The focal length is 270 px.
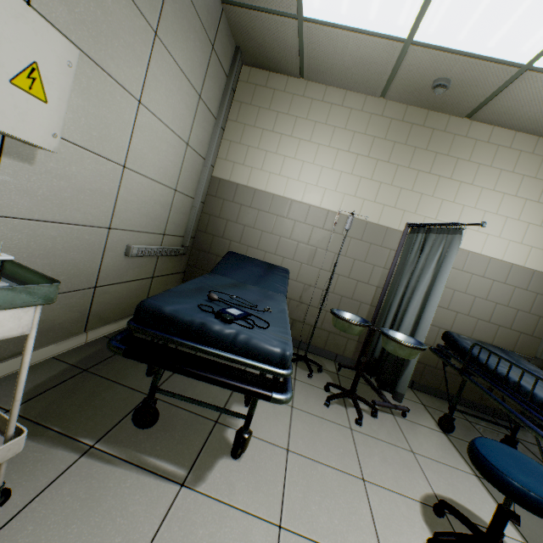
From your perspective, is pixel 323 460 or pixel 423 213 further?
pixel 423 213

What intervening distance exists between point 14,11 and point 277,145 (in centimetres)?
274

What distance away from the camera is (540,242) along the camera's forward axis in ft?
10.4

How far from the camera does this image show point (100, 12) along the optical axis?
154 centimetres

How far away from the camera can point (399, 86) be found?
118 inches

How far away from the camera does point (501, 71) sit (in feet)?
7.91

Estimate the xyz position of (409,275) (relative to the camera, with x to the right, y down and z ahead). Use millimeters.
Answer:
(1447, 40, 2850)

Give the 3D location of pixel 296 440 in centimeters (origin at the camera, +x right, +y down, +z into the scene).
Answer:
(17, 117, 187)

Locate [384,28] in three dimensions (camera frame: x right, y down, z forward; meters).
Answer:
(0.98, -2.10, 2.35)

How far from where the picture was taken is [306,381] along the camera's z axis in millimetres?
2779

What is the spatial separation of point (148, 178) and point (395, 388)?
9.81 feet

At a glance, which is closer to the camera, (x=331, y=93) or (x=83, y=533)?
(x=83, y=533)

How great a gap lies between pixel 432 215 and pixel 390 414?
91.6 inches

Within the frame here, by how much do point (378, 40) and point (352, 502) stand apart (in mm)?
3583

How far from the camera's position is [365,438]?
2139 millimetres

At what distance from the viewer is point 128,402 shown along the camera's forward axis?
5.72 feet

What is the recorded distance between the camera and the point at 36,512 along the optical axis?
3.43 feet

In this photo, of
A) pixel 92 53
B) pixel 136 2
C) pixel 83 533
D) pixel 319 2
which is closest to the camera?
pixel 83 533

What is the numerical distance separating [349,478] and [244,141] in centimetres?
362

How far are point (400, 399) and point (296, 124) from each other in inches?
131

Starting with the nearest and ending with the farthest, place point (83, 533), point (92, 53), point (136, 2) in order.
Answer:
point (83, 533) → point (92, 53) → point (136, 2)

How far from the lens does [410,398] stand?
10.3 ft

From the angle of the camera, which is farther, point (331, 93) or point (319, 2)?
point (331, 93)
